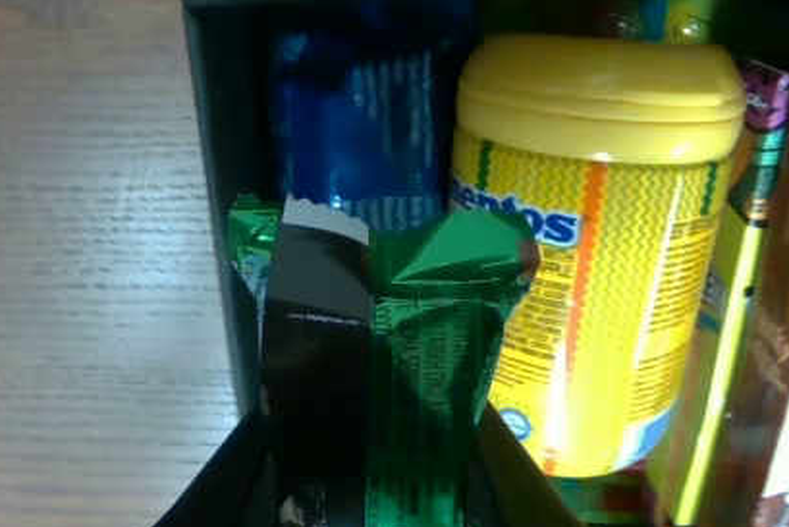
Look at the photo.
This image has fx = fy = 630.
1. Should the lid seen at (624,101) be slid right or left to be centred horizontally, assuming the camera doesn't move?
[A] right
[B] left
[B]
2. Is the lid wider than 2 in across?
[A] No
[B] Yes
[A]
